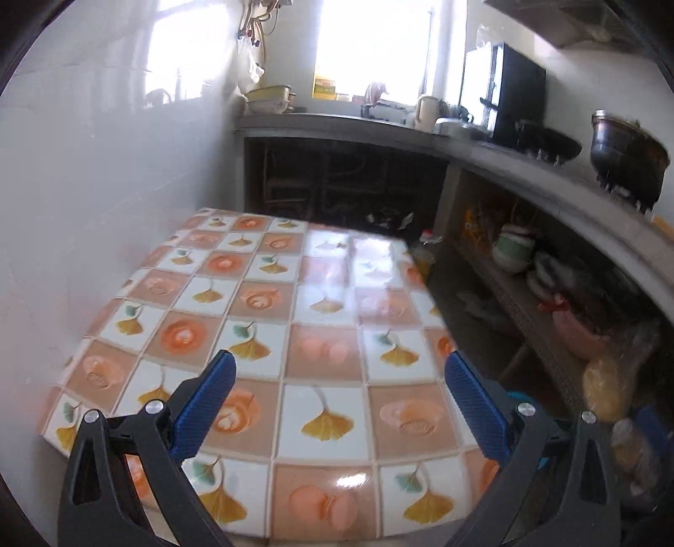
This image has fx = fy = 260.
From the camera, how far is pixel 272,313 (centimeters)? 37.7 cm.
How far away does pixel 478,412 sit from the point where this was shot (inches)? 2.9 in.
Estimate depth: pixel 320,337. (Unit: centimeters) 34.9 cm.
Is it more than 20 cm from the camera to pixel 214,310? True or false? True.
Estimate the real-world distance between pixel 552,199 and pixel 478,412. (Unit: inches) 25.2 in.
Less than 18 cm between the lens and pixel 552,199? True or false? False.
